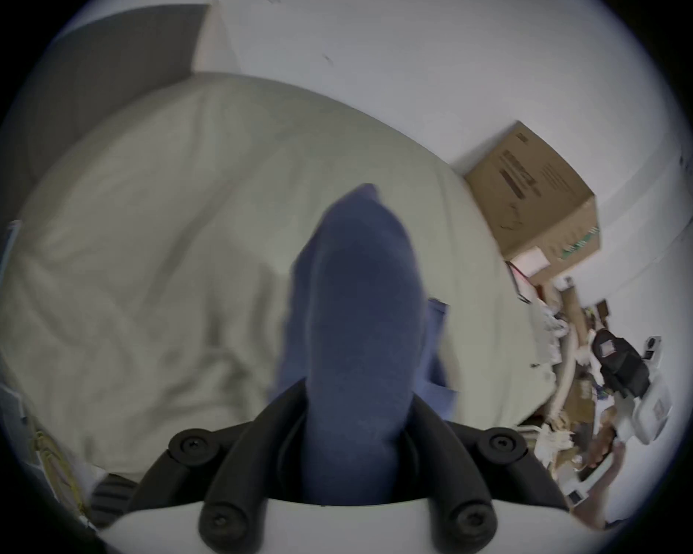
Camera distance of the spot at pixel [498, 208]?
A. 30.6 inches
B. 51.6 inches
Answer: A
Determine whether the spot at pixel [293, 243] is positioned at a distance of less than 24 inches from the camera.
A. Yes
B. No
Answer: A
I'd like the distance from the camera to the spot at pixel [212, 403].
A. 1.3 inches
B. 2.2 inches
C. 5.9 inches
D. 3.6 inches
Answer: C
